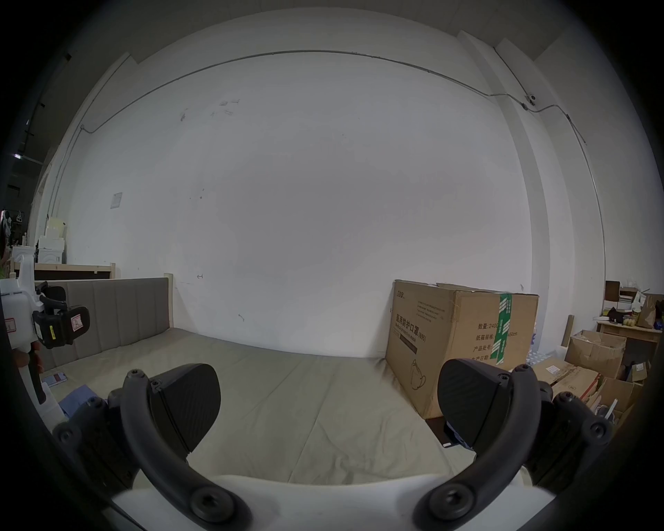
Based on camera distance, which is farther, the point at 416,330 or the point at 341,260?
the point at 341,260

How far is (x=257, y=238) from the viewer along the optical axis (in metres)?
1.141

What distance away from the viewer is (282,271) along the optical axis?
3.746 feet

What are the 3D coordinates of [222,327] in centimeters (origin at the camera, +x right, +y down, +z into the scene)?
(-72.2, 40.5, 112.1)

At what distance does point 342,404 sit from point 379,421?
164 millimetres

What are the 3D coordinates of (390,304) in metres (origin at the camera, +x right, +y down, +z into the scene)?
(0.360, 0.235, 1.158)

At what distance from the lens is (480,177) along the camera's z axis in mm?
1186

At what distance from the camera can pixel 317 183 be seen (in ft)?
3.795

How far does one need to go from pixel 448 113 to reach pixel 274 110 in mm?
1495

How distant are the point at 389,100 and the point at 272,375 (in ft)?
6.723

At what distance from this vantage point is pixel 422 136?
3.865 feet

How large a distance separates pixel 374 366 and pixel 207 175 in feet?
5.482

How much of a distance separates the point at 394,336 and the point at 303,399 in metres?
0.623

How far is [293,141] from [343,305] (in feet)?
3.728

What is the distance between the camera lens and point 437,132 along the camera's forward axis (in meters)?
1.182

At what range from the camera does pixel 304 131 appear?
1.163 metres

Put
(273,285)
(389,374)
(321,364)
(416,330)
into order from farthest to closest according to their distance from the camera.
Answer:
1. (273,285)
2. (321,364)
3. (389,374)
4. (416,330)

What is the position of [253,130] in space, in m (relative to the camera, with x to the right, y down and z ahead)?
(-0.579, -1.002, 1.150)

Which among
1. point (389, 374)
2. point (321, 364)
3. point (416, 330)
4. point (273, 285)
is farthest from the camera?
point (273, 285)

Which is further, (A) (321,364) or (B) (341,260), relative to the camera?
(B) (341,260)

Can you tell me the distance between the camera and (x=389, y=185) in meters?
1.165

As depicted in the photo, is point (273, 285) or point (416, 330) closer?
point (416, 330)

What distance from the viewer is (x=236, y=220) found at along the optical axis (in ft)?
3.732
